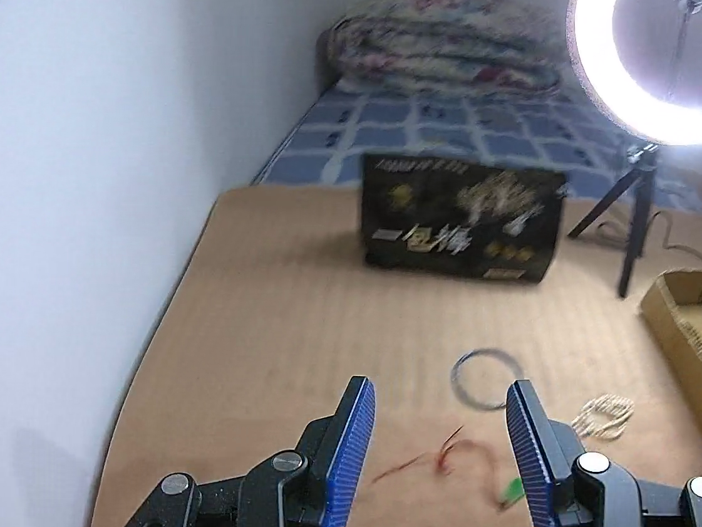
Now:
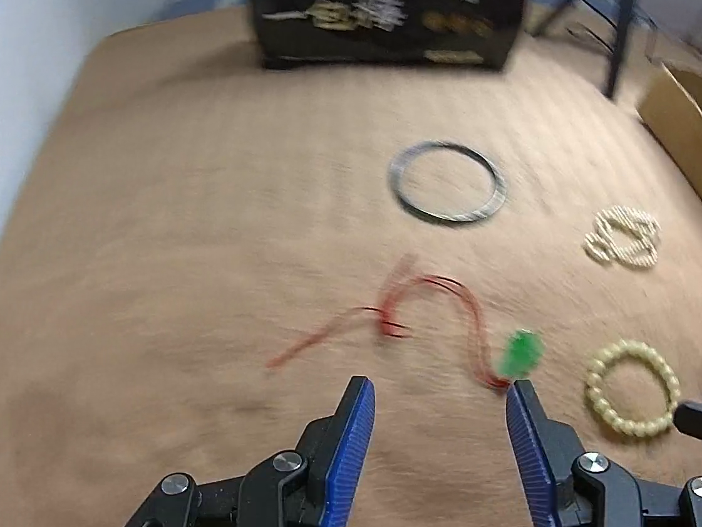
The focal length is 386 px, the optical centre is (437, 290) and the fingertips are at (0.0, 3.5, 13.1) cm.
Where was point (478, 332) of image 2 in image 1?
[492, 475]
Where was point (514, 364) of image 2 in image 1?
[510, 494]
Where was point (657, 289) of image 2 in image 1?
[618, 454]
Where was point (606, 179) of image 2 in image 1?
[599, 375]
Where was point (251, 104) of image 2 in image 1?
[358, 299]
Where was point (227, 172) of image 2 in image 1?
[344, 352]
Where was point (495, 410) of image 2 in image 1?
[495, 520]
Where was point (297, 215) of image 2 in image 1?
[390, 393]
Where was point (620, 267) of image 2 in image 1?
[592, 439]
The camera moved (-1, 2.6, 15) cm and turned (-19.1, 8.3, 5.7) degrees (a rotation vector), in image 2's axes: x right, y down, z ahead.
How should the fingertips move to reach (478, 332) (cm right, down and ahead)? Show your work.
In image 1: (492, 475)
Lens distortion: too large to triangulate
Depth by eye ≈ 19.5 cm
Right of the camera = (x − centre x) × depth ÷ focal length = (478 − 437) × 19.5 ÷ 386 = 2.1 cm
Down from the camera = (y − centre y) × depth ÷ focal length = (332 − 290) × 19.5 ÷ 386 = 2.1 cm
From the fingertips = (right, down, depth) − fingertips = (2.1, 2.1, 19.5) − (0.0, 3.5, 13.1) = (2.1, -1.4, 6.4) cm
Between the fingers? no
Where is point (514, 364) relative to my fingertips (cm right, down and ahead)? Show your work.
In image 1: (510, 494)
Lens distortion: too large to triangulate
Depth by eye ≈ 18.9 cm
Right of the camera ≈ 3.9 cm
Down from the camera ≈ 3.7 cm
From the fingertips = (right, down, depth) − fingertips = (3.9, 3.7, 18.9) − (0.0, 3.5, 13.1) = (3.9, 0.2, 5.8) cm
Between the fingers? no
